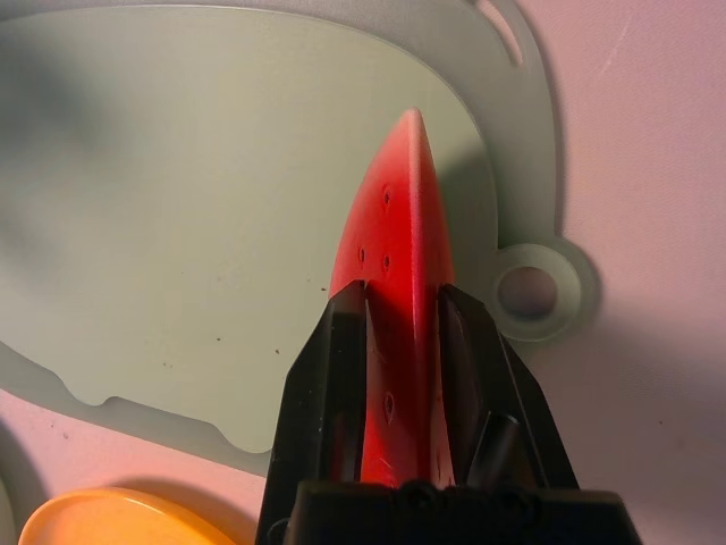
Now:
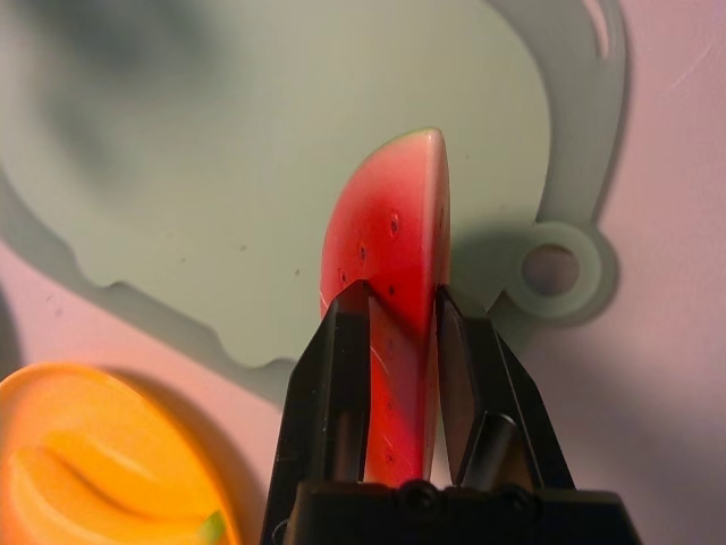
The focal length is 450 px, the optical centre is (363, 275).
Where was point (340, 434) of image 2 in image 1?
on the gripper
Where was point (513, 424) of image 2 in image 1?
on the gripper
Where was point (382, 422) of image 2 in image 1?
hidden
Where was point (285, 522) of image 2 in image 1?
on the gripper
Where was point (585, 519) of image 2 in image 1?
on the gripper
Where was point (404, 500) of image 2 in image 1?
on the gripper
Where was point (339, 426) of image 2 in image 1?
on the gripper
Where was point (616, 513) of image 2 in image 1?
on the gripper
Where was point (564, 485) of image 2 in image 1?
on the gripper
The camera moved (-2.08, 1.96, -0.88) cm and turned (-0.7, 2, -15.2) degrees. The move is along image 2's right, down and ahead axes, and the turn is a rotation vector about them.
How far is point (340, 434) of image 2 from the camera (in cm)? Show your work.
In image 1: it moves with the camera, so can't triangulate
Depth ≈ 7.6 cm
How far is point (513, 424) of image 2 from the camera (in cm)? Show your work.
In image 1: it moves with the camera, so can't triangulate
Depth ≈ 7.7 cm
